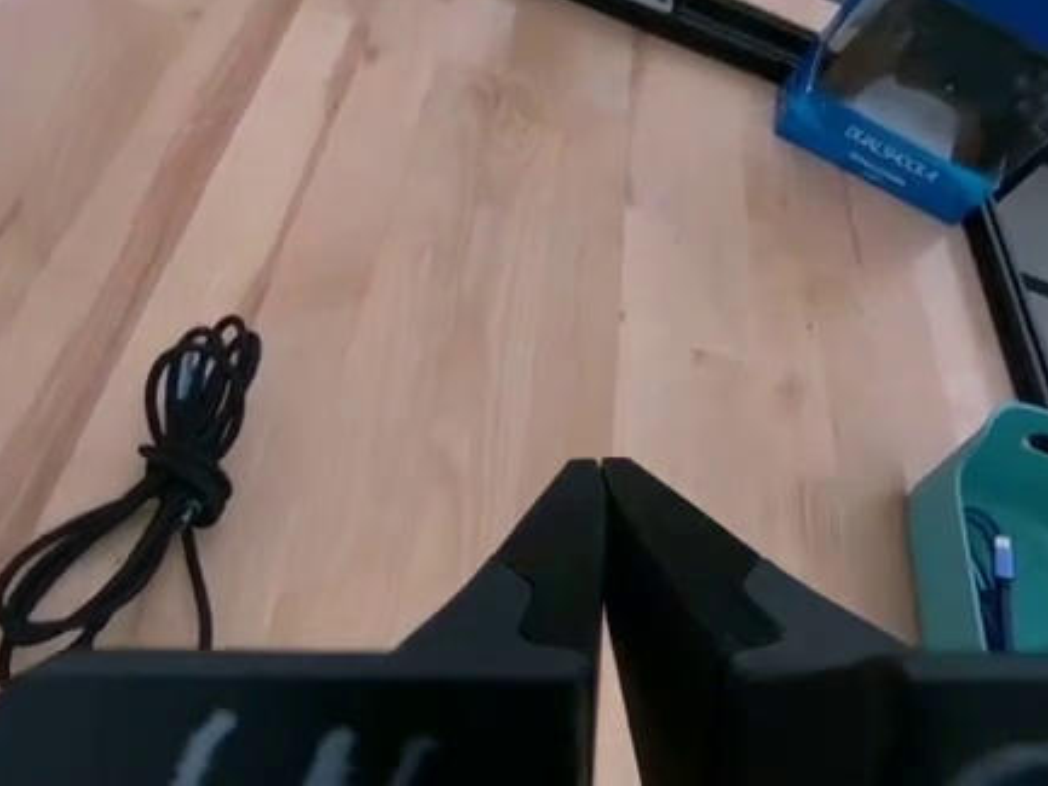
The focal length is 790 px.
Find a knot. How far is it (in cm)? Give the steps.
Position in the image: (185, 467)
Endpoints: (154, 446), (224, 510)
Span in pixels = √((224 - 154)² + (510 - 446)²) = 95 px
Real span ≈ 3.5 cm
Distance = focal length · real span / span in pixels = 790 · 3.5 / 95 = 29.1 cm
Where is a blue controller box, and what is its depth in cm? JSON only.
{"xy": [976, 47], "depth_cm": 51.9}
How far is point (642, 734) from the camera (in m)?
0.082
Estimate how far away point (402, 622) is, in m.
0.318
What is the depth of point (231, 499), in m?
0.321
